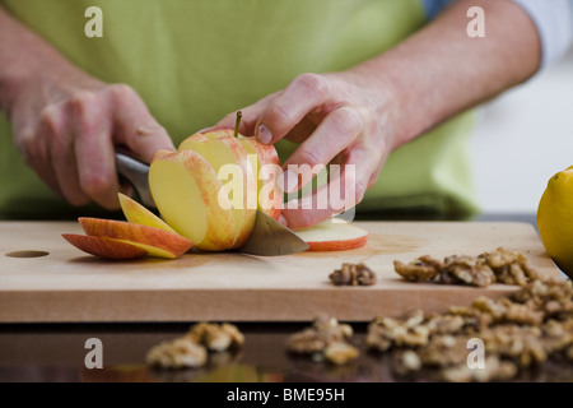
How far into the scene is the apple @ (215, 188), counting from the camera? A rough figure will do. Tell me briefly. Close to 0.68 meters.
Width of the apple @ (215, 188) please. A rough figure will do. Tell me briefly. Close to 0.07 meters.
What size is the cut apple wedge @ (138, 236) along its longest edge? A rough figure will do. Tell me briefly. around 0.07 meters
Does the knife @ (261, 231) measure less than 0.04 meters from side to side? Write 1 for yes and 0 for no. 1
